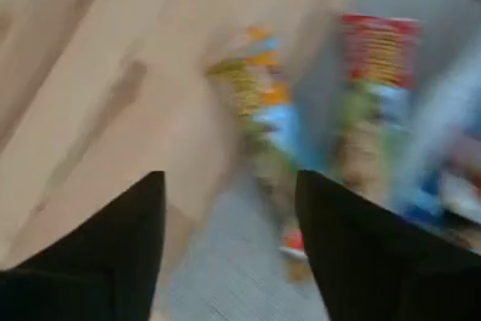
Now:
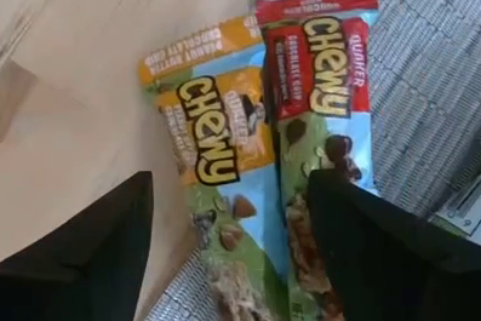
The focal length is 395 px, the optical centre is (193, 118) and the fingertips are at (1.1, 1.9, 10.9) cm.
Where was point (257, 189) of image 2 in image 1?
[281, 116]
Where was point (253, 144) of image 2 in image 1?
[275, 93]
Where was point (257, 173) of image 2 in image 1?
[280, 108]
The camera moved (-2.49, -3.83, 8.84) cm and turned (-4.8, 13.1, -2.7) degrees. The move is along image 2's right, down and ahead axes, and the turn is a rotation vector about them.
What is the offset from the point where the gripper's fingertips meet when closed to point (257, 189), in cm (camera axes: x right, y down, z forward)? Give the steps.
In image 1: (281, 116)
Lens distortion: small
Corrected for the turn = (281, 116) rotated by (4.8, -13.1, 2.7) degrees = (190, 85)
Shift in y = 85 − 189 = -104 px
Pixels from centre = 85 − 118 = -33 px
Depth = (focal length × move down − pixels from centre × move ahead) ÷ shift = (395 × (-3.83) − (-33) × 8.84) ÷ (-104) = (-1512.85 − (-291.72)) ÷ (-104) = -1221.13 ÷ (-104) = 11.7 cm
Right of the camera = (x − centre x) × depth ÷ focal length = (257 − 193) × 11.7 ÷ 395 = 1.9 cm
Down from the camera = (y − centre y) × depth ÷ focal length = (189 − 118) × 11.7 ÷ 395 = 2.1 cm
Offset = (right, down, depth) − fingertips = (1.9, 2.1, 11.7) − (1.1, 1.9, 10.9) = (0.8, 0.2, 0.8) cm
Would closing now pinch that exact spot? maybe
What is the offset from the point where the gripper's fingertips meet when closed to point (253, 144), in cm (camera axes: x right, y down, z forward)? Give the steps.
In image 1: (275, 93)
Lens distortion: small
Corrected for the turn = (275, 93) rotated by (4.8, -13.1, 2.7) degrees = (186, 62)
Shift in y = 62 − 144 = -82 px
Pixels from centre = 62 − 118 = -56 px
Depth = (focal length × move down − pixels from centre × move ahead) ÷ shift = (395 × (-3.83) − (-56) × 8.84) ÷ (-82) = (-1512.85 − (-495.04)) ÷ (-82) = -1017.81 ÷ (-82) = 12.4 cm
Right of the camera = (x − centre x) × depth ÷ focal length = (253 − 193) × 12.4 ÷ 395 = 1.9 cm
Down from the camera = (y − centre y) × depth ÷ focal length = (144 − 118) × 12.4 ÷ 395 = 0.8 cm
Offset = (right, down, depth) − fingertips = (1.9, 0.8, 12.4) − (1.1, 1.9, 10.9) = (0.8, -1.1, 1.5) cm
Would closing now pinch that exact spot? no
